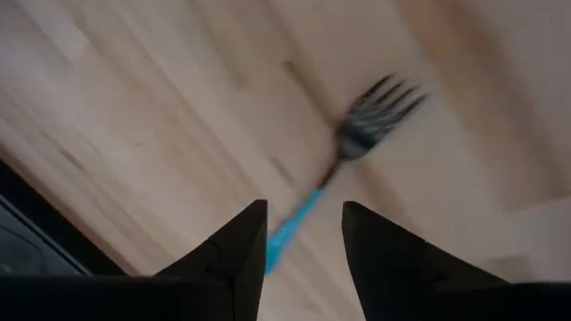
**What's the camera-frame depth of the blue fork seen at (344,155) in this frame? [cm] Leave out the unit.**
16.7

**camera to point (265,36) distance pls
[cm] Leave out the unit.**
14.7

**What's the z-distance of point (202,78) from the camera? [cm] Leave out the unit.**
16.6

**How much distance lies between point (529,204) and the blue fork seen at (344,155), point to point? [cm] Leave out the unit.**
9.3

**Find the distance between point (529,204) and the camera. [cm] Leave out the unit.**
15.6

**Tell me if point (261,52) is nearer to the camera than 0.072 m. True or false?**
False.

